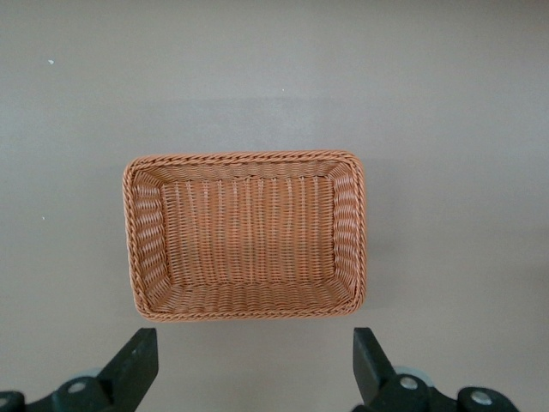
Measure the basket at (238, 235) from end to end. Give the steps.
Actual size ≈ 33.9 cm
Edges: (127, 239), (364, 231)
Size in the image = √((364 − 127)² + (239 − 231)²) = 237 px
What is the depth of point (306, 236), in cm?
53.8
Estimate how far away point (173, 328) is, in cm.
55.2
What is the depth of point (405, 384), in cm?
10.3
